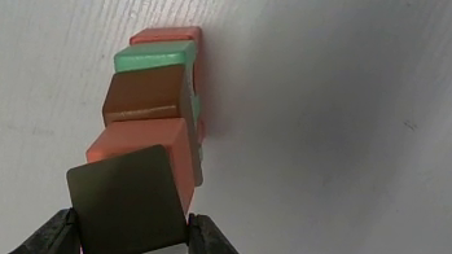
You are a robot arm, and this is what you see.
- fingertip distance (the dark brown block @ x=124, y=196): 1.3 cm
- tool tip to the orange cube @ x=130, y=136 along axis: 3.7 cm
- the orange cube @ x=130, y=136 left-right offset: 0.3 cm to the left
